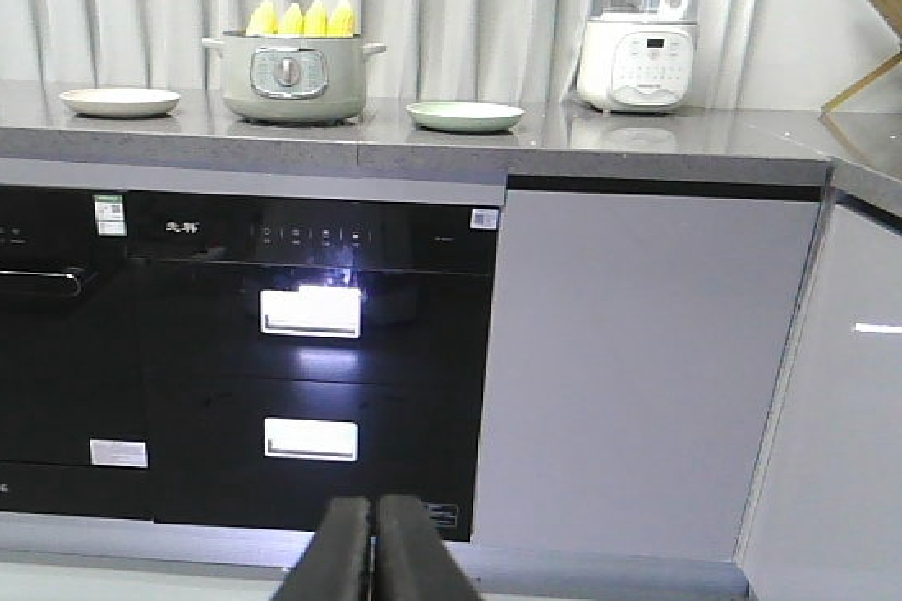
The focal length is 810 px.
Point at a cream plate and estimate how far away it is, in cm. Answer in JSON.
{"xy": [510, 115], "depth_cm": 131.9}
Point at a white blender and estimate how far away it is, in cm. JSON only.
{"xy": [641, 30], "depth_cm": 151.3}
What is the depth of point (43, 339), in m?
1.42
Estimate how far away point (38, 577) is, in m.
1.62
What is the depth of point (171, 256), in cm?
134.9
